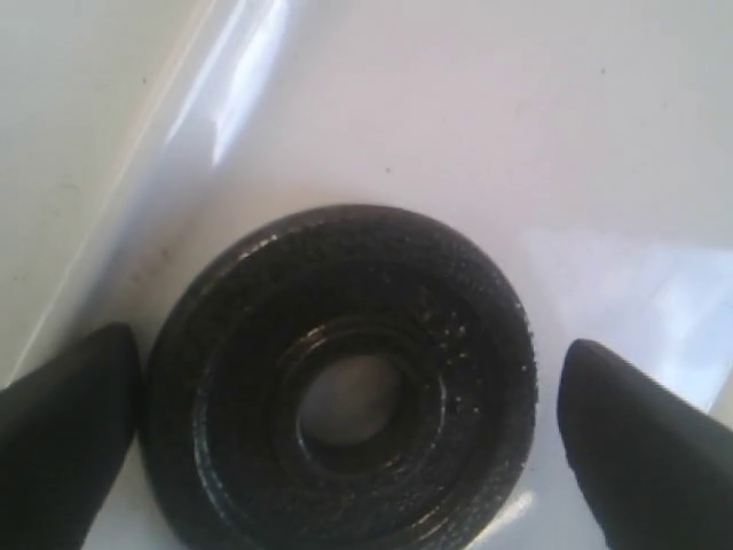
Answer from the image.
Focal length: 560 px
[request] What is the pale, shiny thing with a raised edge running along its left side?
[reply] It looks like a smooth white surface, perhaps the inside of a tray or bin.
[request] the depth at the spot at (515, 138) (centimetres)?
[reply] 13.4 cm.
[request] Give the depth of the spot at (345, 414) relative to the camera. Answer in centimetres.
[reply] The depth is 12.2 cm.
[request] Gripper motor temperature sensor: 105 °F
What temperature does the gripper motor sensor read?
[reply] The gripper motor sensor reads 105 °F.
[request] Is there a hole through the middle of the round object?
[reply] Yes, the round object has a hole through its middle.
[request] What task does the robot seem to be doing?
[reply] It seems to be picking up or setting down a black ring-shaped part with its gripper.
